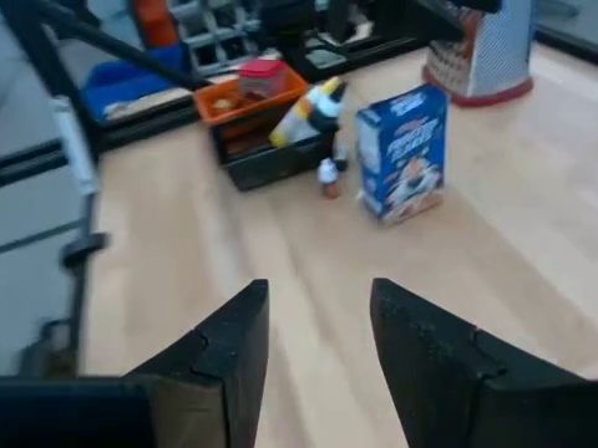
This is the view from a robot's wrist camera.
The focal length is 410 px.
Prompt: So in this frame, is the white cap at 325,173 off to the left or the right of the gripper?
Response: Right

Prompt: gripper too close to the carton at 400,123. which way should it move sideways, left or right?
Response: Left

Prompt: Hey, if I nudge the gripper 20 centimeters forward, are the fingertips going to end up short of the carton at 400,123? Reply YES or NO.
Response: YES

